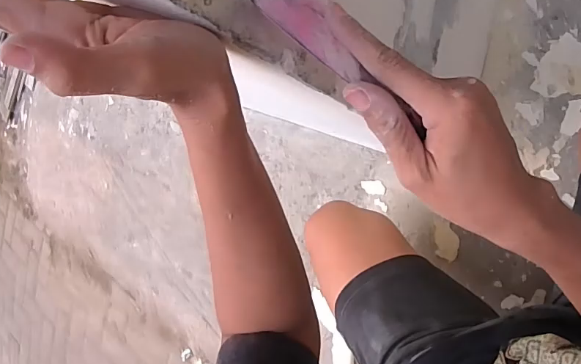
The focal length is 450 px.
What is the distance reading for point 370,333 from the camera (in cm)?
55.8

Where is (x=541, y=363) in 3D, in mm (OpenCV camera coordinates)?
(174, 133, 266)

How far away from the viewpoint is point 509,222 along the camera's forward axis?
0.226m

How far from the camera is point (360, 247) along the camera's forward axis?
0.611 meters

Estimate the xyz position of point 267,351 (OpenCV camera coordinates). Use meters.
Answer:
(-0.018, 0.119, 0.303)

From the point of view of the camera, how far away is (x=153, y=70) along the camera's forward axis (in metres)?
0.162

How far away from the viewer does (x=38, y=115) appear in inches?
65.72

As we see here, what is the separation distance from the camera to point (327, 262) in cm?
65.2

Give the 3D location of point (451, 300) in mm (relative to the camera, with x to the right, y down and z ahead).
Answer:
(210, 160, 557)

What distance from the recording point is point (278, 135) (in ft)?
3.345

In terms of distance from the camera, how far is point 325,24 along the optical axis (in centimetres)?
22.0

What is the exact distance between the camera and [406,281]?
563 mm

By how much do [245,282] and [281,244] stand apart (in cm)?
3.6

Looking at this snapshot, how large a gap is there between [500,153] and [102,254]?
1.378 meters

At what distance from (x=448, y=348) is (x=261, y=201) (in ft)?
1.112
